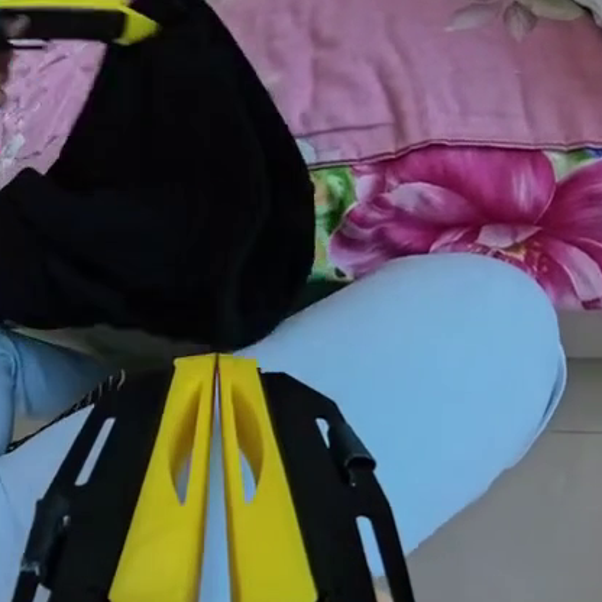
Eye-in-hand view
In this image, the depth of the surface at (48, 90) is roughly 0.727m.
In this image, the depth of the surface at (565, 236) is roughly 0.349m.
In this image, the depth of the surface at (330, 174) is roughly 0.391m.
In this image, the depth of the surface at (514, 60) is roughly 0.343m.
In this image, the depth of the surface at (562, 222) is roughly 0.335m.
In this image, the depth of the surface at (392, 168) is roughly 0.371m.
